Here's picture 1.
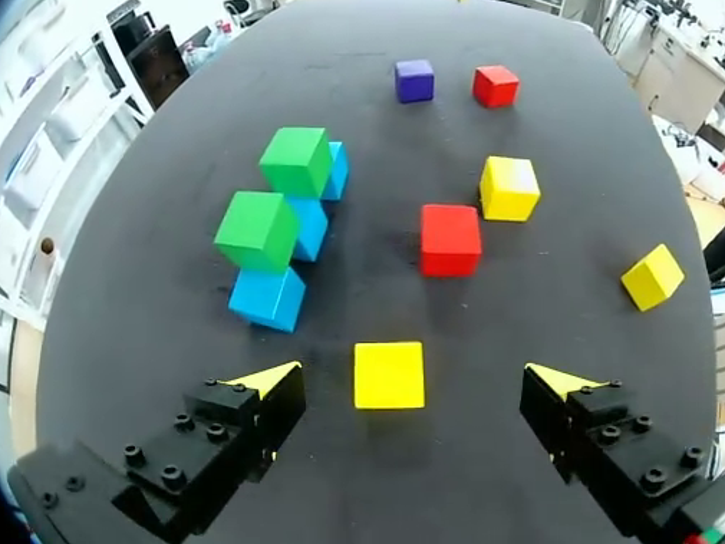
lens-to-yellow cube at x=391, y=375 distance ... 5.2 inches
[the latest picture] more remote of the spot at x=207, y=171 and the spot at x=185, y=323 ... The spot at x=207, y=171
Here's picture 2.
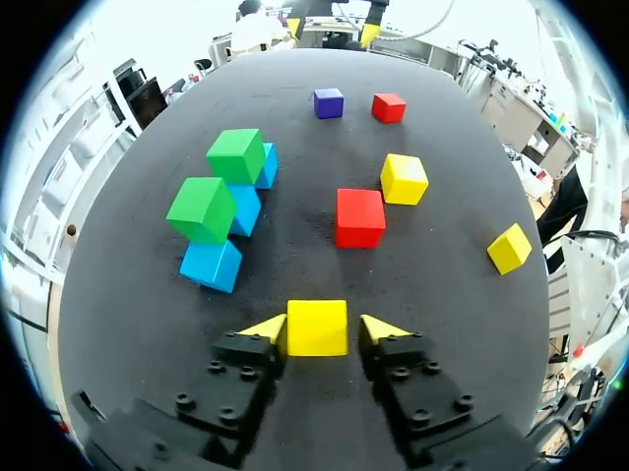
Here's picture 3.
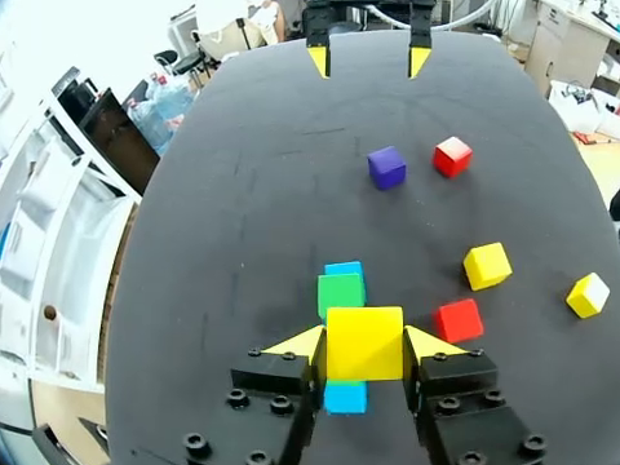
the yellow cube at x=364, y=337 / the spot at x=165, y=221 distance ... 13.6 inches
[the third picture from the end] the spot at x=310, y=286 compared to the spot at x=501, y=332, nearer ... The spot at x=501, y=332
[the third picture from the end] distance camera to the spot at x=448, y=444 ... 5.5 inches
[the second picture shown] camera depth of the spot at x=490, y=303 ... 4.9 inches
